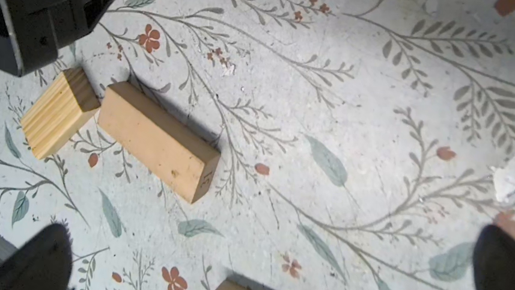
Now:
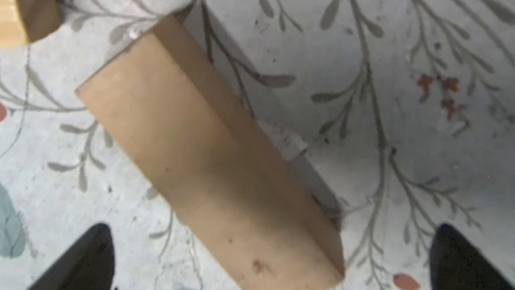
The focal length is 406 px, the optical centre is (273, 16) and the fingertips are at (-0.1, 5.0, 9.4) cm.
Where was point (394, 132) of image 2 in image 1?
[212, 86]
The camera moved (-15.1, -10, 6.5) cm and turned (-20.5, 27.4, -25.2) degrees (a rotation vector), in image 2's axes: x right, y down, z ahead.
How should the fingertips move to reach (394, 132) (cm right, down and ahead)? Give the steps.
Same point in image 1: (212, 86)
Lens distortion: small
Without the rotation = (212, 86) rotated by (20.5, -27.4, 25.2) degrees = (-16, -152)
Parallax in x = -16 - 394 = -410 px
Pixels from centre = -16 - 273 = -289 px
Depth = (focal length × move right - pixels from centre × move ahead) / parallax = (406 × (-15.1) - (-289) × 6.5) / (-410) = (-6130.6 - (-1878.5)) / (-410) = -4252.1 / (-410) = 10.4 cm
Right of the camera ≈ 3.1 cm
Down from the camera ≈ 2.8 cm
Offset = (right, down, depth) - fingertips = (3.1, 2.8, 10.4) - (-0.1, 5.0, 9.4) = (3.2, -2.2, 1.0) cm
Between the fingers? no
